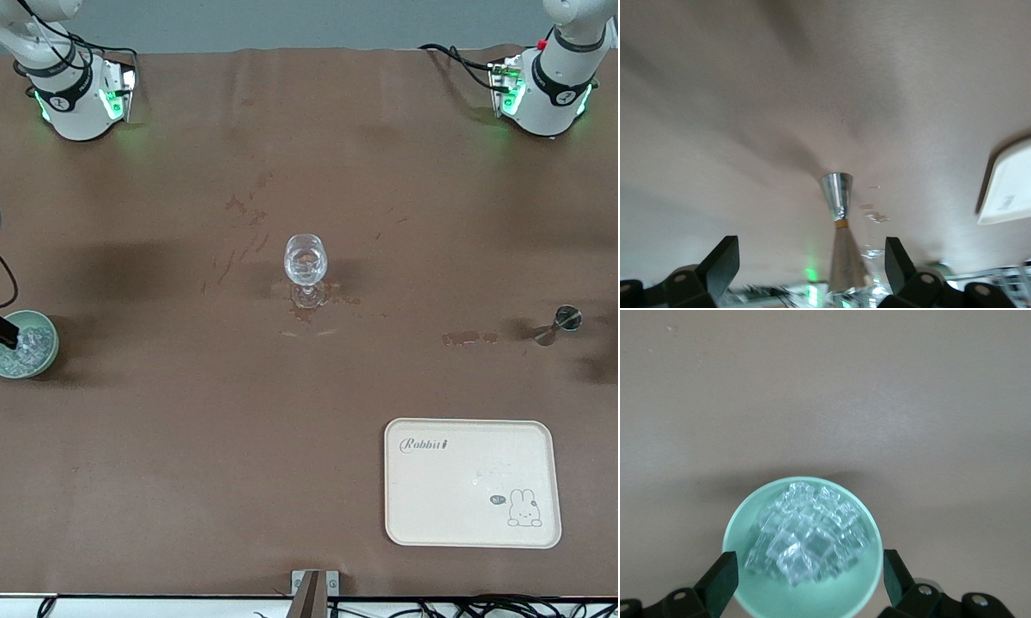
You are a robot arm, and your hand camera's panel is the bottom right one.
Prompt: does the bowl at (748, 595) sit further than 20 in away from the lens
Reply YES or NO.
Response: NO

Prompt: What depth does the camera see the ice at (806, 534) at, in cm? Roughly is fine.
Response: Somewhere near 23 cm.

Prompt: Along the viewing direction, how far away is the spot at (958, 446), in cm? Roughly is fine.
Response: About 25 cm.

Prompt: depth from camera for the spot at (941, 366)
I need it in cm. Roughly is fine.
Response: Maybe 25 cm.

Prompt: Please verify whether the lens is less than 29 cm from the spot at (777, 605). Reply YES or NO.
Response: YES

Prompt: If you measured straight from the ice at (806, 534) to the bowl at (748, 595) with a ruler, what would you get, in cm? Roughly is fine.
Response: About 7 cm.

